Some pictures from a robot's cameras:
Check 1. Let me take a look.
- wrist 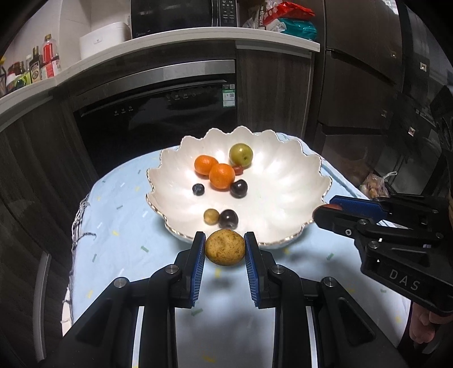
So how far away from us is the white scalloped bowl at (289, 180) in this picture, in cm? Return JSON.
{"value_cm": 30.8}
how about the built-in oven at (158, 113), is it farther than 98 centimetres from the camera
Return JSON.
{"value": false}
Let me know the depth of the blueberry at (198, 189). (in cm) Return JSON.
{"value_cm": 29.7}
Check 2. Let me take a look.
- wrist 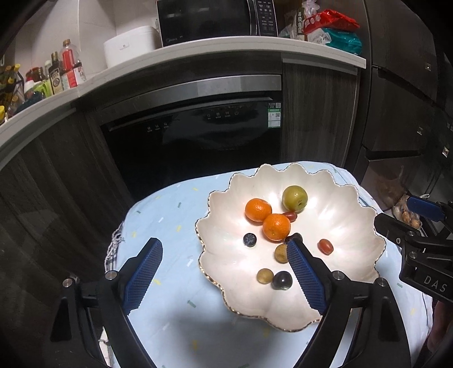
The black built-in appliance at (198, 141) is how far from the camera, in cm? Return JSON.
{"value_cm": 53.0}
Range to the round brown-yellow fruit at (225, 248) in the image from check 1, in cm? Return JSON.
{"value_cm": 10.4}
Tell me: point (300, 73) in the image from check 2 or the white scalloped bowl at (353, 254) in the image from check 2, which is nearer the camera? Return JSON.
{"value": "white scalloped bowl at (353, 254) in the image from check 2"}
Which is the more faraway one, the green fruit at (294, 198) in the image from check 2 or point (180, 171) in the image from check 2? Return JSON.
{"value": "point (180, 171) in the image from check 2"}
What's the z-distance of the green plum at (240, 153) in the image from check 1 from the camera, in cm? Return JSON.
{"value_cm": 32.6}
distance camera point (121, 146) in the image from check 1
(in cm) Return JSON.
{"value_cm": 54.1}
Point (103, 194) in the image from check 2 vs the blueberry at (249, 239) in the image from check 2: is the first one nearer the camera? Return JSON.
{"value": false}
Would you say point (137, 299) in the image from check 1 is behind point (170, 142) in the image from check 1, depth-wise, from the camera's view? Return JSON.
{"value": false}
